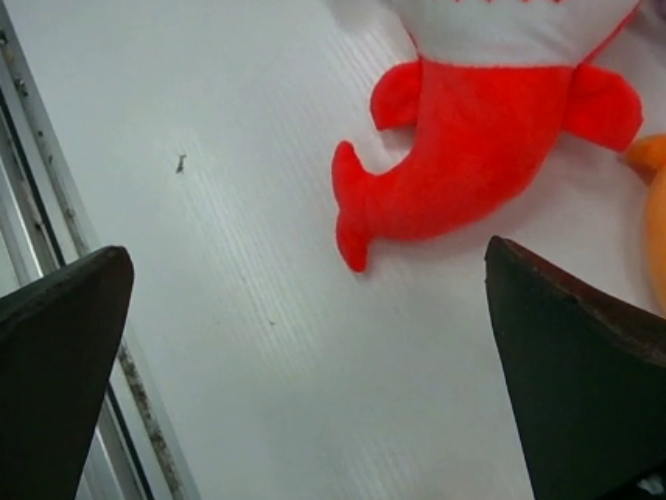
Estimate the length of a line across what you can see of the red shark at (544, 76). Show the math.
Physical size ≈ 10.3 cm
Edges: (415, 41), (638, 102)
Size in the image = √((638 - 415)² + (102 - 41)²) = 231 px
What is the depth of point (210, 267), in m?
0.359
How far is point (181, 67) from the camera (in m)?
0.402
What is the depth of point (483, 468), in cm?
29.3
